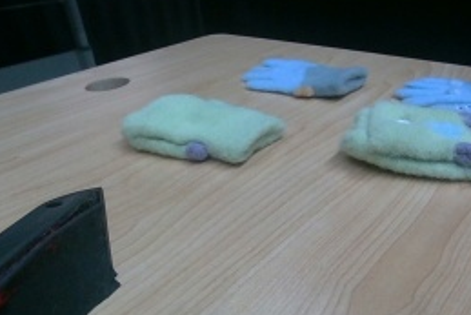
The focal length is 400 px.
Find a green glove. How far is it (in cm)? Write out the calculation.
Position in the image: (191, 128)
Edges: (128, 116), (271, 143)
Size in pixels = sqrt((271 - 128)^2 + (143 - 116)^2) = 146 px
Real size ≈ 11.0 cm
Depth = focal length * real size / size in pixels = 400 * 11.0 / 146 = 30.1 cm
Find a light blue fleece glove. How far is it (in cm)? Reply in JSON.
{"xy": [295, 77], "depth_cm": 39.6}
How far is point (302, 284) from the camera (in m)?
0.18
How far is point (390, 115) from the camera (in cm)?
25.8
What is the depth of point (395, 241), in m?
0.20
